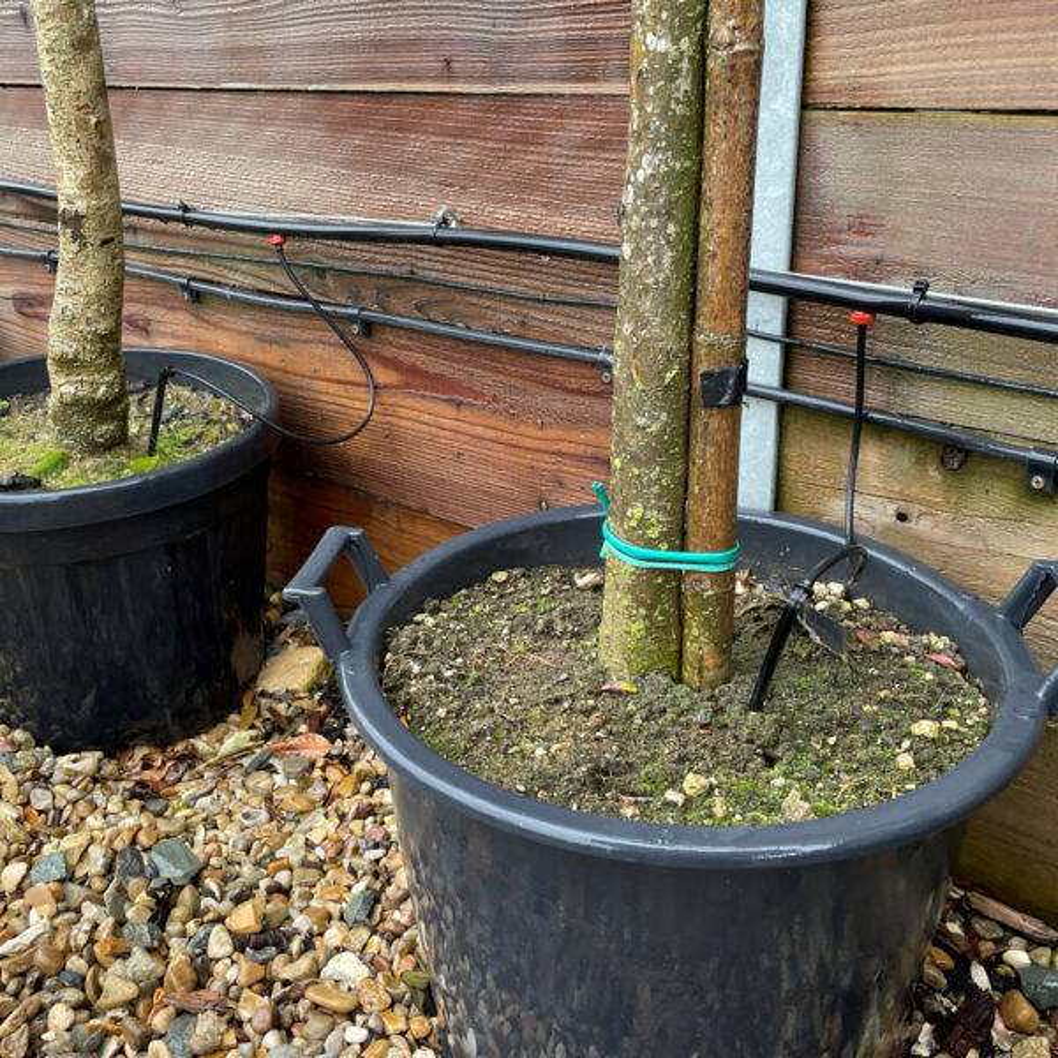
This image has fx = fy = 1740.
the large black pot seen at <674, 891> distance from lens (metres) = 1.249
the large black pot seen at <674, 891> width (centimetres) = 41.7
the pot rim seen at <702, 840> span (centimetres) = 48.2
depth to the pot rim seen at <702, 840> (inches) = 47.4
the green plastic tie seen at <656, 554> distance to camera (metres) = 1.406
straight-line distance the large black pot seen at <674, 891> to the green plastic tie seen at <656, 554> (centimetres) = 28.6
